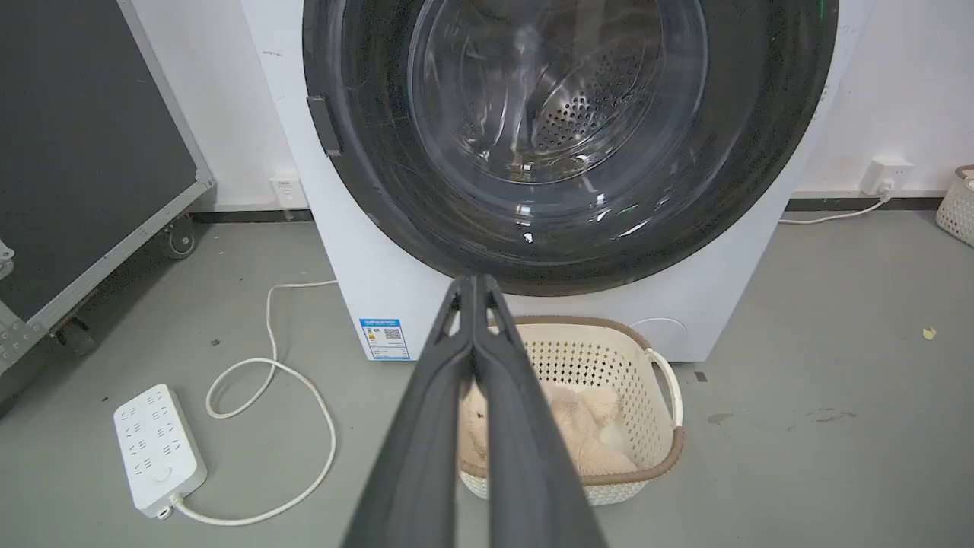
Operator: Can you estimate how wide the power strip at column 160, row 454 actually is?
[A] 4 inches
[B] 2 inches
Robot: A
